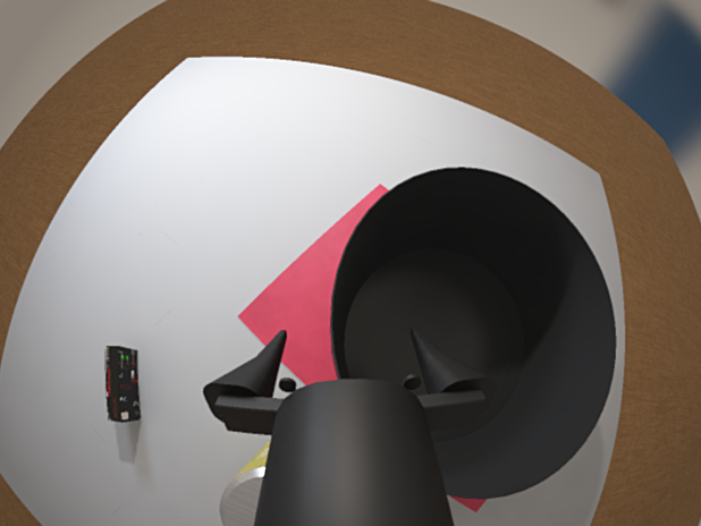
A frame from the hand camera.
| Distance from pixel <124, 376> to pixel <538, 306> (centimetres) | 42.7 |
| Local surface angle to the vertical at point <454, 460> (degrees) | 9 |
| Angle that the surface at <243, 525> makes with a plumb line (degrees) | 90 |
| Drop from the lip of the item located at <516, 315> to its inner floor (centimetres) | 11.8 |
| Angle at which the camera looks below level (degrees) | 67 |
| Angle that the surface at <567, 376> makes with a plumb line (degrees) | 5 |
